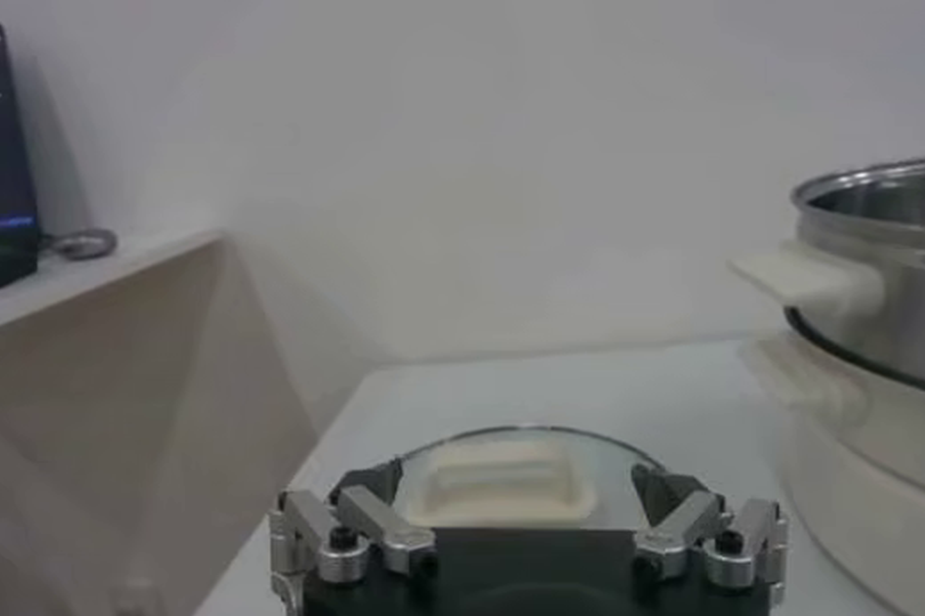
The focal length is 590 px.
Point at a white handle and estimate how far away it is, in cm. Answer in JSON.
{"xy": [808, 278], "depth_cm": 28.8}
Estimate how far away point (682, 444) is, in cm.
50.8
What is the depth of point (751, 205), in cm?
65.4
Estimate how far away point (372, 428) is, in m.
0.606
